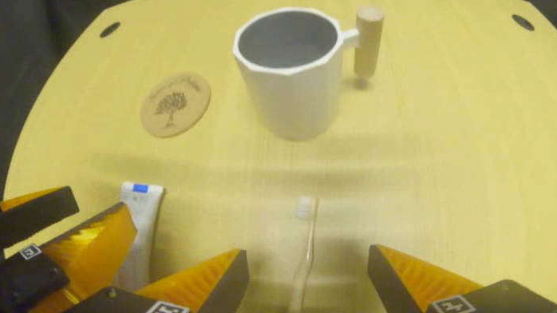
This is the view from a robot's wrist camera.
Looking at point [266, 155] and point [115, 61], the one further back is point [115, 61].
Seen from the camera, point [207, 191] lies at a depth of twenty-two centimetres.
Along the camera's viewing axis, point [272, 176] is twenty-two centimetres out.
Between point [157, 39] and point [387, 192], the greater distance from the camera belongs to point [157, 39].
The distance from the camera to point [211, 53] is twenty-nine centimetres.
